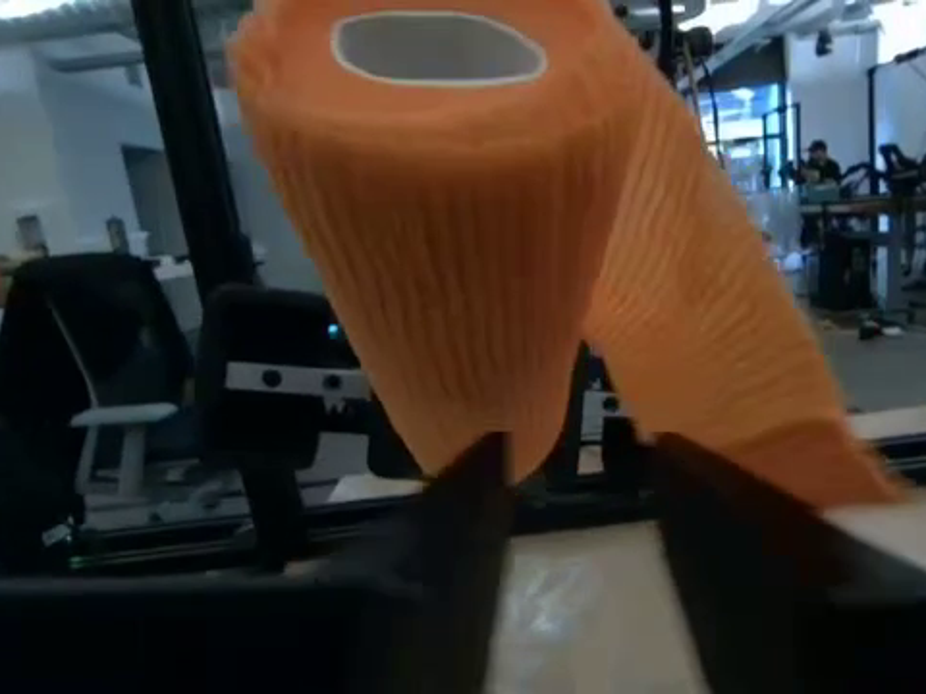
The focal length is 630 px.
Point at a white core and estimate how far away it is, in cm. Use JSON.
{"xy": [438, 47], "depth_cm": 7.7}
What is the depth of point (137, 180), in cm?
498.4
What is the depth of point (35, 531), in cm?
57.7
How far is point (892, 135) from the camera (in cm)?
459.5
